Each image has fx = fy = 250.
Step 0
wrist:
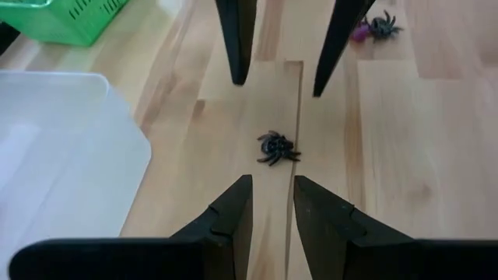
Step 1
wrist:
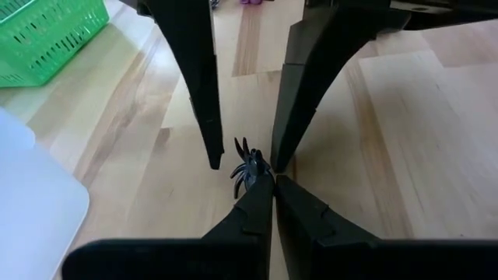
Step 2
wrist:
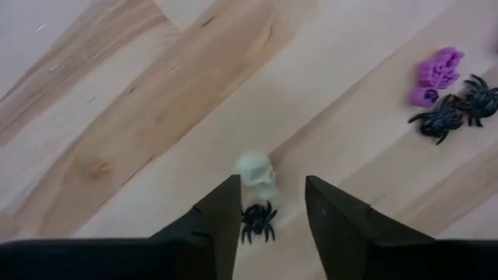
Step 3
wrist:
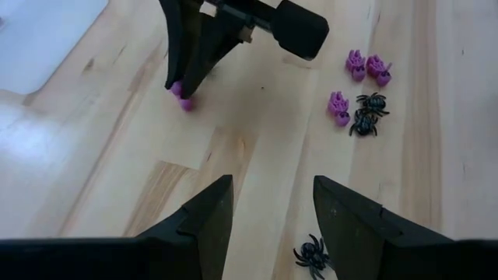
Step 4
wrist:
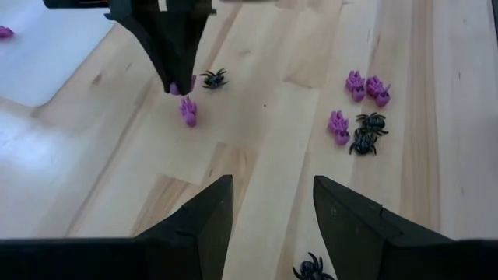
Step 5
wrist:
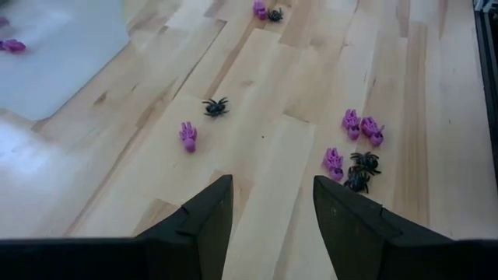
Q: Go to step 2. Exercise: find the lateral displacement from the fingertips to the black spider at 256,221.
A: 6 mm to the left
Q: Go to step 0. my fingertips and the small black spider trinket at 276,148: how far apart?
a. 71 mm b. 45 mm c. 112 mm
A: a.
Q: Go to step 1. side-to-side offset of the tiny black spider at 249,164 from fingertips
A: 11 mm to the left
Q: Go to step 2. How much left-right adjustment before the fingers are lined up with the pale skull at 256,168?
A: 7 mm to the left
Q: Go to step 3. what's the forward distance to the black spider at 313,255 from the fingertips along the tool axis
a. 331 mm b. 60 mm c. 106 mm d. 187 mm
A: b.
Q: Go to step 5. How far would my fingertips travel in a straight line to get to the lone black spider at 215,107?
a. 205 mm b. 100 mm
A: a.
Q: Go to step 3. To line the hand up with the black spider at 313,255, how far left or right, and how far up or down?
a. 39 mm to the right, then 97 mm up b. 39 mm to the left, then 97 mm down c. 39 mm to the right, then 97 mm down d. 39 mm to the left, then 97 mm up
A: c.
